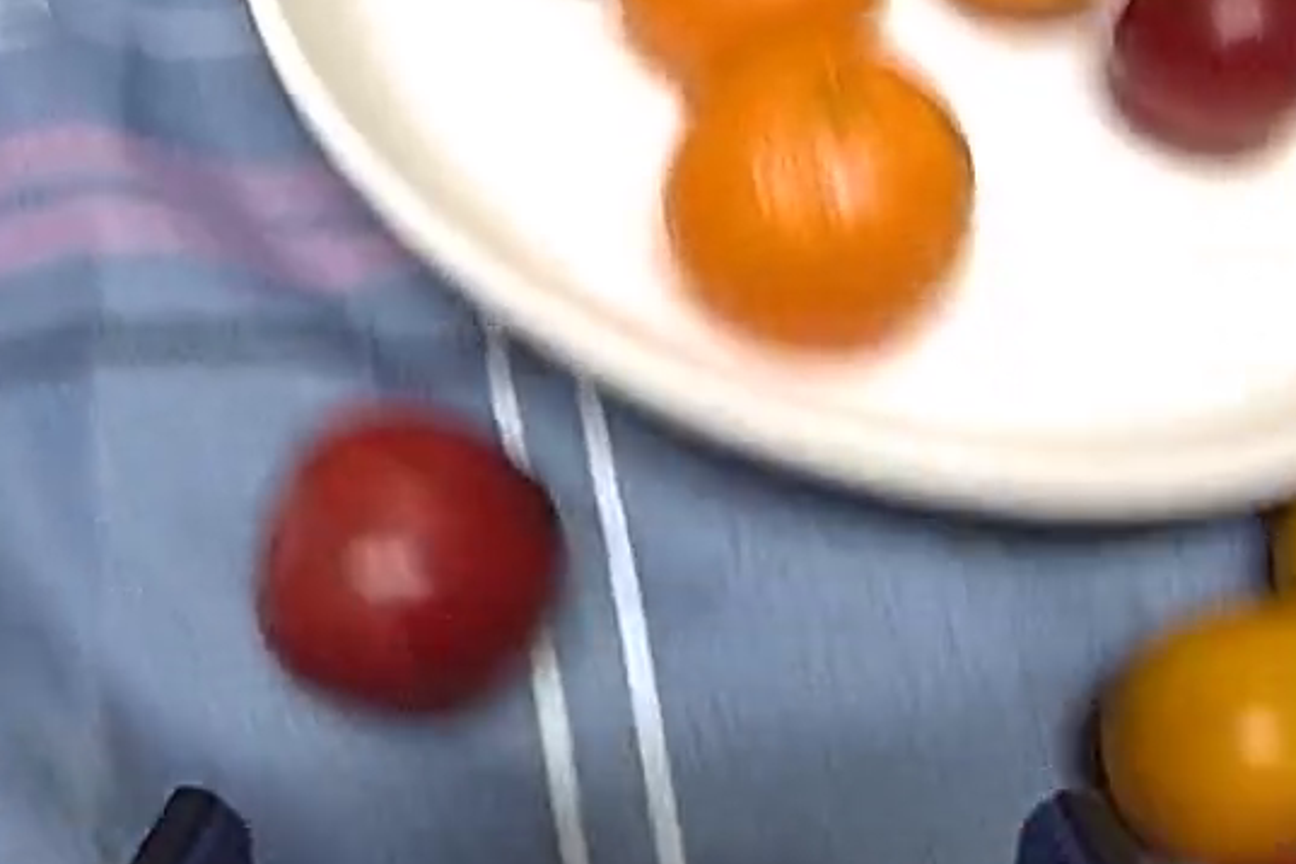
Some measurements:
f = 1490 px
Q: Between the dark red round fruit at x=406, y=580 and the white plate at x=1142, y=341, which is further from where the shot was taken?
A: the white plate
Q: What's the minimum gripper opening that fits around the dark red round fruit at x=406, y=580? Use inches.
A: 1.4in
